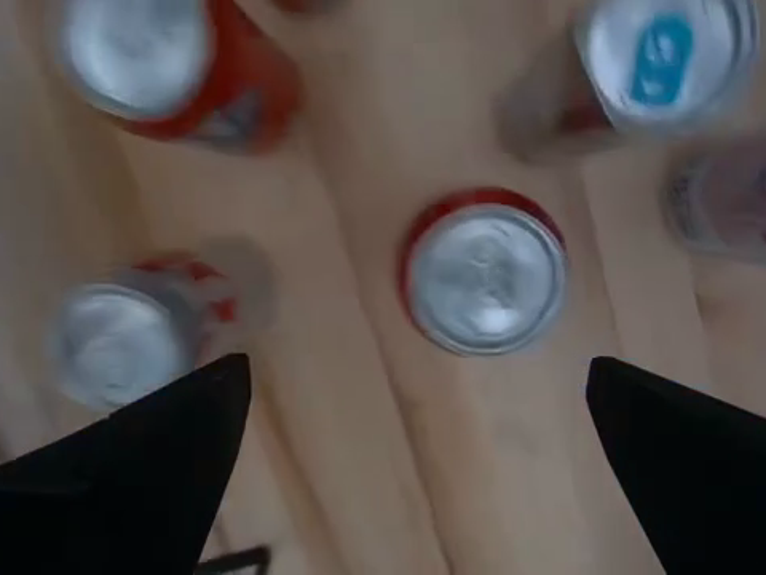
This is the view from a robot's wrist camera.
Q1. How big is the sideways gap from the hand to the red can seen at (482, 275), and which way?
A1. Taken left-right from the claw, the red can seen at (482, 275) is located 26 mm right.

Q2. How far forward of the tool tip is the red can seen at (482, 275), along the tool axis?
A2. The fingertips would come level with the red can seen at (482, 275) after a forward move of 73 mm.

